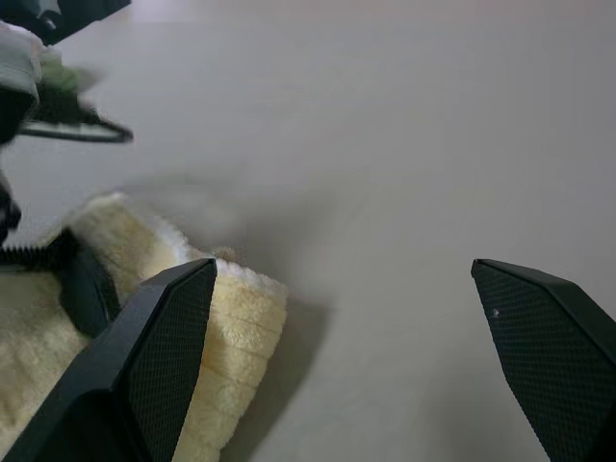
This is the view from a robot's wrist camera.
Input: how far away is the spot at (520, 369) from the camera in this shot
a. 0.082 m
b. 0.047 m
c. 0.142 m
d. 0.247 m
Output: a
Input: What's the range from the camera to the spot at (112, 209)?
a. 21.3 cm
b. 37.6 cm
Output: a
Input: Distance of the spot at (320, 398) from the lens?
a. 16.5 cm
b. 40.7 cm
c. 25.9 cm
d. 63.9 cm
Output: a
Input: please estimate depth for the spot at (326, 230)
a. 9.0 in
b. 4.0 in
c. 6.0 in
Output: a
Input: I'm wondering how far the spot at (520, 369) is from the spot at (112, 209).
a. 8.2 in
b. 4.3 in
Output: a
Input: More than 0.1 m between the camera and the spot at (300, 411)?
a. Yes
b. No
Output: a
